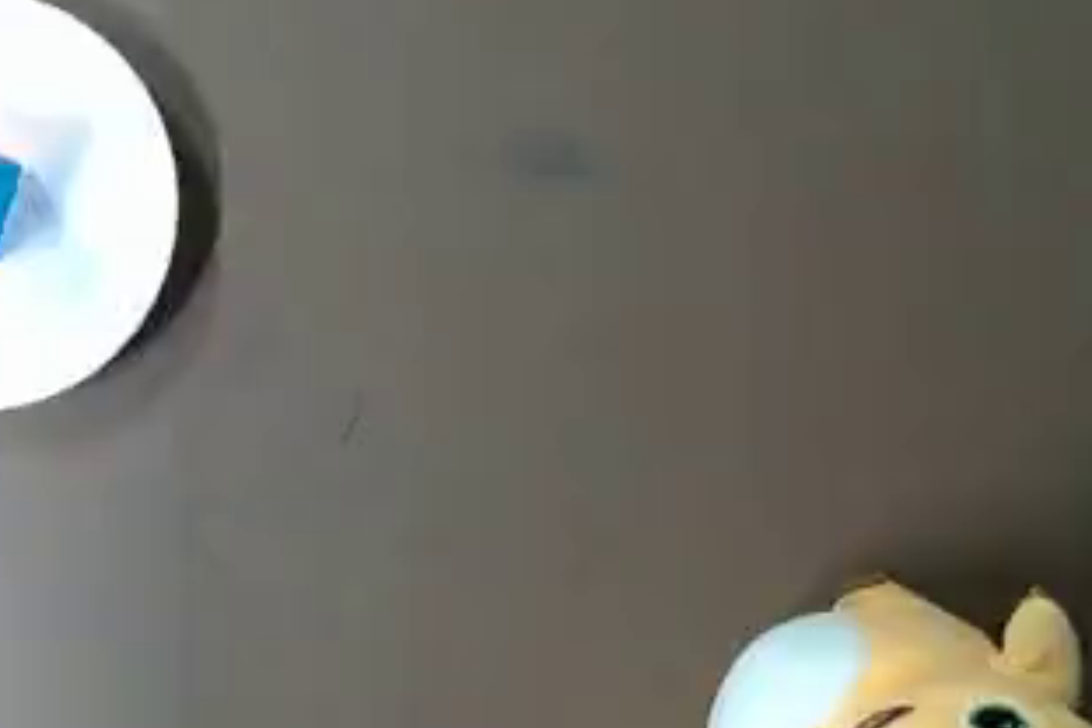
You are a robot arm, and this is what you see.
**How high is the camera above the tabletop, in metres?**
Around 0.625 m

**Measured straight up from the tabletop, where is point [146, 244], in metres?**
Around 0.016 m

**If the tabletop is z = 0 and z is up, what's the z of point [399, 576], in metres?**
Around 0.000 m

